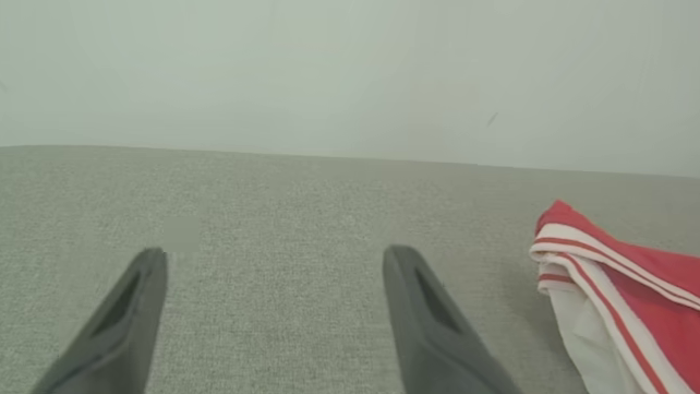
Figure out whether point (x=387, y=142) or point (x=227, y=353) is nearer the camera.
point (x=227, y=353)
Can you tell me whether point (x=71, y=238) or point (x=222, y=139) is closer to the camera?
point (x=71, y=238)
Which is closer to the camera if you compare point (x=139, y=151) and point (x=562, y=68)?
point (x=139, y=151)
How far apart, point to point, are point (x=222, y=139) and point (x=227, y=353) in centimeters? A rough figure will do. Digits only.
43
I want to know how far point (x=385, y=150) is from the camera. [centimeters] A rough figure will do. Digits only.
68
